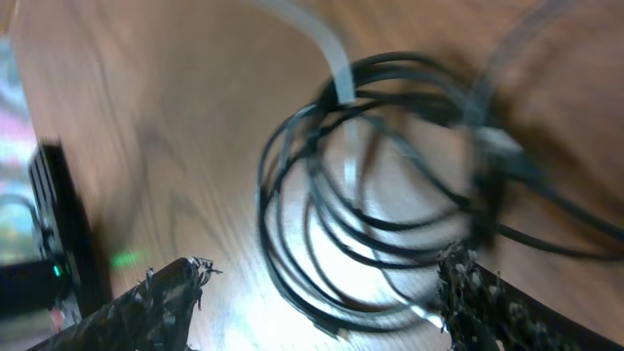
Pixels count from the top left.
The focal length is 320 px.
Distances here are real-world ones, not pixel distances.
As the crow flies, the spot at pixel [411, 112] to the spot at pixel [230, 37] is 18.0cm.
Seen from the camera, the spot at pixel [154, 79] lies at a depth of 34.1cm.
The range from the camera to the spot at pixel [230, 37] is 28.0cm.
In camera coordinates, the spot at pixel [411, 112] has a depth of 19.2cm.
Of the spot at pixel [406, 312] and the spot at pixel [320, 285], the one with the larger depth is the spot at pixel [320, 285].
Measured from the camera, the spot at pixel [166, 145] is 32.2cm away.
